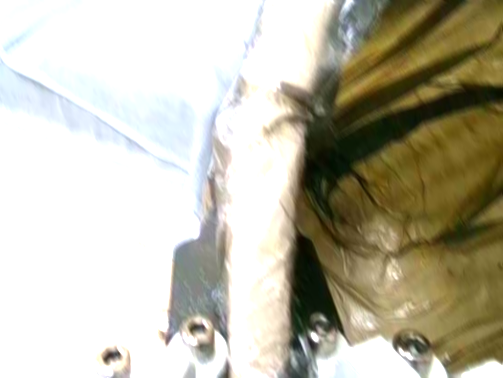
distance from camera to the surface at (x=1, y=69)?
about 0.640 metres
